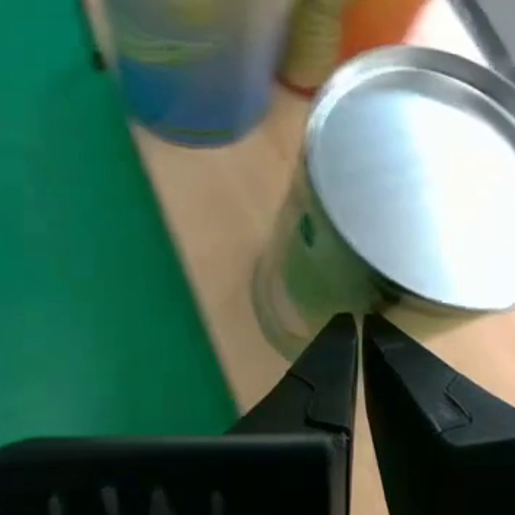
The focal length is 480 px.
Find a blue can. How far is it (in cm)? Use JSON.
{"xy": [198, 45], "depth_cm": 15.6}
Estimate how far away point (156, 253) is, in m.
0.220
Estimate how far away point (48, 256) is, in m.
0.207
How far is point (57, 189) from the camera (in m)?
0.219
